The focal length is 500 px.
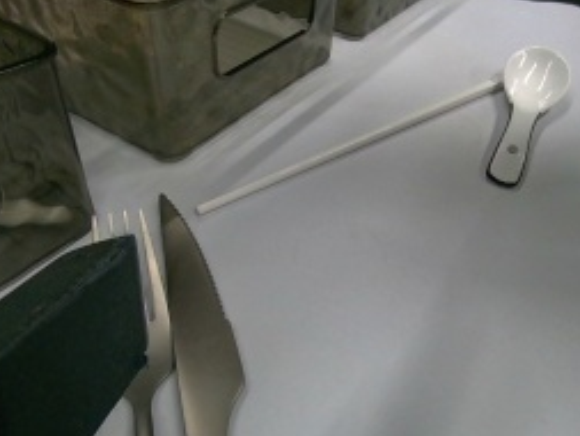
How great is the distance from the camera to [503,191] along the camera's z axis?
246 millimetres

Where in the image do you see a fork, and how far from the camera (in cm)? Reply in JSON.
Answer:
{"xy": [161, 343], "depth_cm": 17.8}

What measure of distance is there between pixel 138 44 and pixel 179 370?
0.420ft

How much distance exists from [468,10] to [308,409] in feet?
1.21

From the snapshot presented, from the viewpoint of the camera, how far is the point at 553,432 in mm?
159

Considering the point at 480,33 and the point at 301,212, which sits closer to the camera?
the point at 301,212

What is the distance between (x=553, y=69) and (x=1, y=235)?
31.5cm

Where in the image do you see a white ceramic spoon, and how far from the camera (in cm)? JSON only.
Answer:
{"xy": [526, 92], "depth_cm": 30.2}

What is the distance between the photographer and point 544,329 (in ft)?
0.62

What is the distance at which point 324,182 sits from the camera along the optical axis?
244 millimetres

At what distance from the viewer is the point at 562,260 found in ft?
0.70

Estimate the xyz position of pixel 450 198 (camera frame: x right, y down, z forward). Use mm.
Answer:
(80, -10, 240)

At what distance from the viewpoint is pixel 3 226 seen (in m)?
0.18

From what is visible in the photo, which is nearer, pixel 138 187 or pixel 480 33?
pixel 138 187

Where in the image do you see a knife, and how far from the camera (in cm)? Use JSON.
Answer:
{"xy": [198, 333], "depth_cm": 18.0}

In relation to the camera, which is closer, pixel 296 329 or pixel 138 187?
pixel 296 329

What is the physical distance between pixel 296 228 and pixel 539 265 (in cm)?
11.0

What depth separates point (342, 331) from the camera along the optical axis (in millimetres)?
185

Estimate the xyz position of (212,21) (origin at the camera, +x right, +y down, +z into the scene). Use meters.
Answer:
(-0.033, -0.085, 0.221)

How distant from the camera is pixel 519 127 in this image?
282 mm
